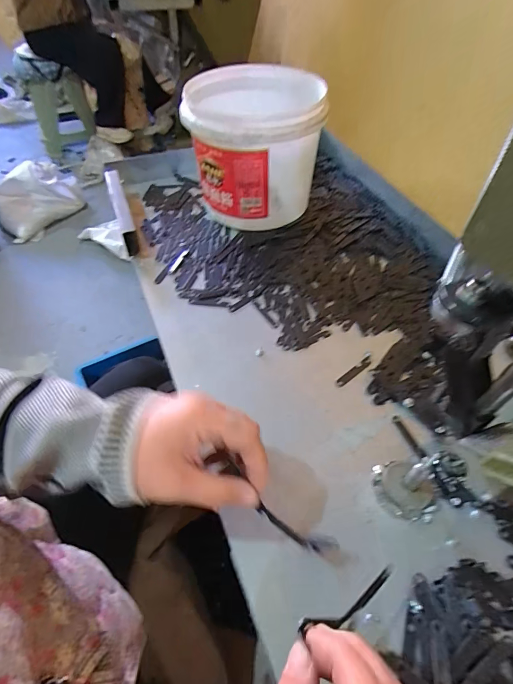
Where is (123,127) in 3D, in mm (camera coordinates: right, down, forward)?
(-709, -1142, 2022)

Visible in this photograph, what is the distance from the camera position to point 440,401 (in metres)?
0.238

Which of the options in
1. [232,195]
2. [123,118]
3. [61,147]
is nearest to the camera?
[232,195]

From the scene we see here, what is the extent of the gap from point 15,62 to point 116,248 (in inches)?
51.13

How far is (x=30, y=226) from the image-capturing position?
181.8 cm

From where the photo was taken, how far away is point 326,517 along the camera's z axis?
0.307 m

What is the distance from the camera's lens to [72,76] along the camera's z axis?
6.773 ft

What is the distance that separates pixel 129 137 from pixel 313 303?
2064 mm

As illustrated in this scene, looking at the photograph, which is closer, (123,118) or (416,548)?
(416,548)

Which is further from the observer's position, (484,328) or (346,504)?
(346,504)

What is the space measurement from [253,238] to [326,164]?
242 mm

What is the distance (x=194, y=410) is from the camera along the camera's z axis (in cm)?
25.6

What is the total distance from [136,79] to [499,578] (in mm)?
2573

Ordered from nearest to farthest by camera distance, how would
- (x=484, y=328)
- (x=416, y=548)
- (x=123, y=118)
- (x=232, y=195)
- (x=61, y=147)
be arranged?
(x=484, y=328) → (x=416, y=548) → (x=232, y=195) → (x=123, y=118) → (x=61, y=147)

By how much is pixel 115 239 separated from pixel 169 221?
1.257 meters

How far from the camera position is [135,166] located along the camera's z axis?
2.063ft

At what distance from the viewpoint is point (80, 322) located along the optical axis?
159.4cm

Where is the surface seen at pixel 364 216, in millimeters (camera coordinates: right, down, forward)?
(163, -190, 572)

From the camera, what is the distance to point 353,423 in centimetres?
36.5

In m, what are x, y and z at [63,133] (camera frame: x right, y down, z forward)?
(-1.145, -1.237, 2.250)

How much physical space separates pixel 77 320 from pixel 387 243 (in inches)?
55.94

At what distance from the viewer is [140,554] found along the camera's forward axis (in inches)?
20.59

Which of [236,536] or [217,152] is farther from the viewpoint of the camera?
[217,152]
